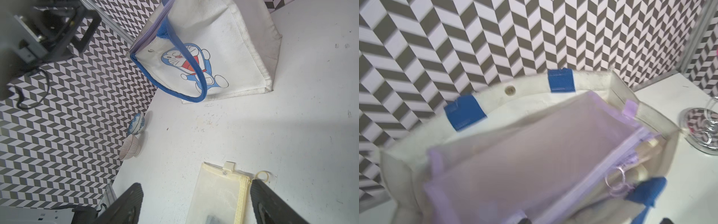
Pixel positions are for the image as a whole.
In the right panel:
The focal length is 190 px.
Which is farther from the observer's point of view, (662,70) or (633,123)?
(662,70)

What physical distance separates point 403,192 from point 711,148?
0.590 metres

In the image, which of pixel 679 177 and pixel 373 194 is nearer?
pixel 679 177

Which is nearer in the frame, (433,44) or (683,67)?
(433,44)

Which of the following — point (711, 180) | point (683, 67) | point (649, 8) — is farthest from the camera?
point (683, 67)

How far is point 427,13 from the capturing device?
12.29 inches

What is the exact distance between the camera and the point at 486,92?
0.299 m

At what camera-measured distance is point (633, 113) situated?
255mm

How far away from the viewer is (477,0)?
0.319 metres

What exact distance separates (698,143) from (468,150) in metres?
0.519

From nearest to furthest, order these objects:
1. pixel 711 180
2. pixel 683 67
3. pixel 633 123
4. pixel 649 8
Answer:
1. pixel 633 123
2. pixel 711 180
3. pixel 649 8
4. pixel 683 67

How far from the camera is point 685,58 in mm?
595

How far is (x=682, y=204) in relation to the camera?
13.89 inches

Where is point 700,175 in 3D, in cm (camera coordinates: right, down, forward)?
(38.0, 14.0, 38.0)

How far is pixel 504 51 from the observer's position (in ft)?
1.264

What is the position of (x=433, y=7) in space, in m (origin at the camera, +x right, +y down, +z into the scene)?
(-0.142, -0.138, 0.310)

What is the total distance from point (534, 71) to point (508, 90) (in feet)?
0.463

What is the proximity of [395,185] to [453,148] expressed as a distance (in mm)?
60

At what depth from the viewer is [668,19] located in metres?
0.477

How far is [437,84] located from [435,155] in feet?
0.552

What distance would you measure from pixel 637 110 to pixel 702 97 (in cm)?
50.2

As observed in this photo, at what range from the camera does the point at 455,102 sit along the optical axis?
0.288m

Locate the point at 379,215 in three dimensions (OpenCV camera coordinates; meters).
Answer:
(-0.294, 0.185, 0.440)
